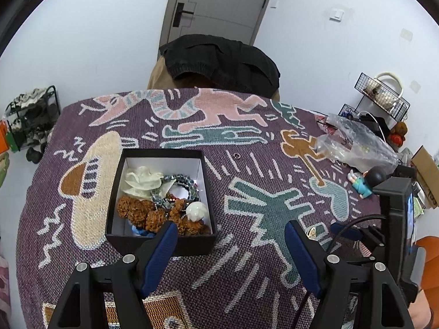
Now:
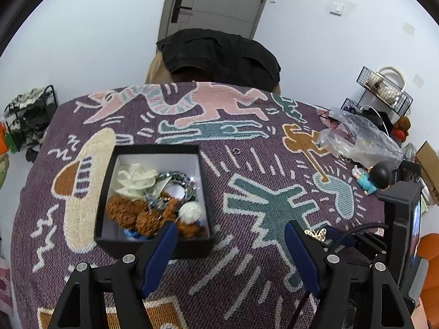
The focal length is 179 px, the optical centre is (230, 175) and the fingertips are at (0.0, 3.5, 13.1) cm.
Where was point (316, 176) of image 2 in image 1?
[312, 180]
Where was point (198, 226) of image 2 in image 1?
[202, 224]
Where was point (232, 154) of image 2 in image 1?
[233, 159]
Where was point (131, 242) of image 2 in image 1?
[139, 238]
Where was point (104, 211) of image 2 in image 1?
[114, 210]
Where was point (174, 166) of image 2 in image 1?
[178, 169]
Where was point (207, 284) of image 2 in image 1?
[209, 279]
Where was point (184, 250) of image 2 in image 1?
[187, 248]
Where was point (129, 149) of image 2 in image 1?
[136, 152]
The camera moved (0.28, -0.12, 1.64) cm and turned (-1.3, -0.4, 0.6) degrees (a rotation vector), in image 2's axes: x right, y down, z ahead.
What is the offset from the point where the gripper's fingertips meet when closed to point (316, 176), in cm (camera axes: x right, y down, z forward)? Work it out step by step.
Match in image 1: (312, 180)
Lens distortion: small
With the camera's turn undone = (312, 180) rotated by (1.3, 0.4, -0.6) degrees = (314, 175)
Parallax in x = 314 − 316 = -2 px, too small to triangulate
Depth ≈ 32.2 cm
Right of the camera ≈ 17.0 cm
Down from the camera ≈ 0.3 cm
Offset = (right, down, depth) − fingertips = (17.0, 0.3, 32.2) − (0.0, 3.5, 13.1) = (17.0, -3.2, 19.1) cm
Between the fingers? no
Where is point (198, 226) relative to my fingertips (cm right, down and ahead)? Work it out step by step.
Match in image 1: (202, 224)
Lens distortion: small
With the camera's turn undone = (202, 224) rotated by (1.3, 0.4, -0.6) degrees = (204, 220)
Parallax in x = 204 − 198 = 6 px, too small to triangulate
Depth ≈ 14.1 cm
Right of the camera ≈ -2.6 cm
Down from the camera ≈ 4.2 cm
Offset = (right, down, depth) − fingertips = (-2.6, 4.2, 14.1) − (0.0, 3.5, 13.1) = (-2.6, 0.7, 1.0) cm
Between the fingers? maybe
